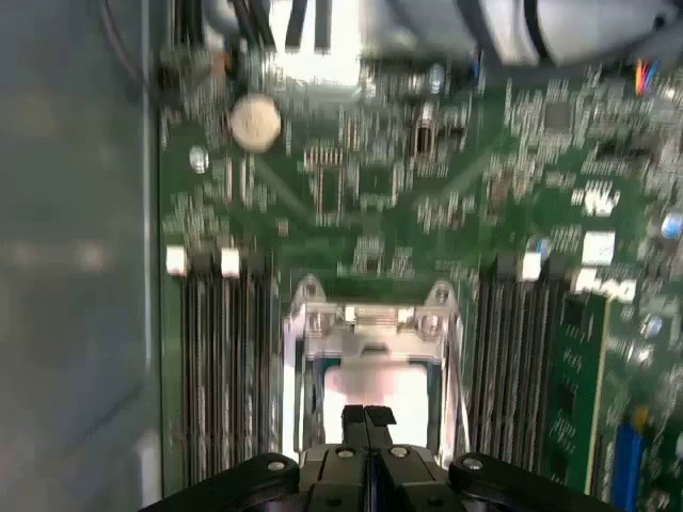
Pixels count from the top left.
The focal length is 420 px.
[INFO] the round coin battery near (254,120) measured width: 2.3 cm.
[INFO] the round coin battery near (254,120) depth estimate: 17.5 cm.
